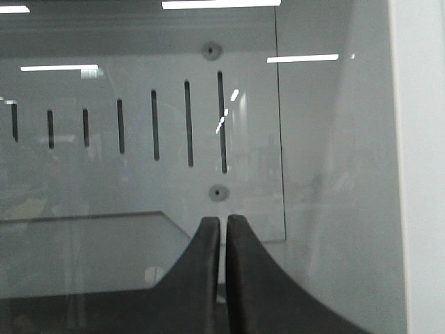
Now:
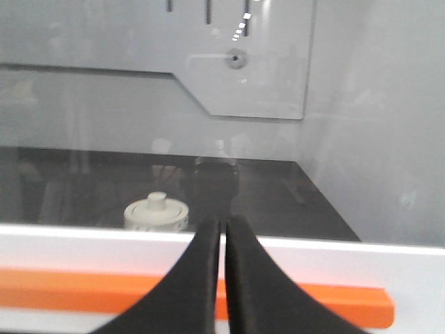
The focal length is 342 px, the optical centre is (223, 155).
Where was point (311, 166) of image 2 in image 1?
hidden
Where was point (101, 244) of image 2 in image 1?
out of view
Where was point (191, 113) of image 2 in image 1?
[181, 245]
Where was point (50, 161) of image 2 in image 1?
[45, 313]
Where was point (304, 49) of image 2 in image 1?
[278, 178]
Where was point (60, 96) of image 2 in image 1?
[56, 243]
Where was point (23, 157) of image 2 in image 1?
[19, 311]
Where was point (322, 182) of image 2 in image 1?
hidden
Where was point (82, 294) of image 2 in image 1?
out of view
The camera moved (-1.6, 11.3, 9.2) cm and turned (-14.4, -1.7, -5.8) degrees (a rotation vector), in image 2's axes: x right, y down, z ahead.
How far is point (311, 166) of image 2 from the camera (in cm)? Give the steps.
Same point in image 1: hidden, so can't triangulate
Depth ~ 83.7 cm
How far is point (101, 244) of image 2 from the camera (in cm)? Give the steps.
Same point in image 1: out of view, so can't triangulate
Depth ~ 28.3 cm
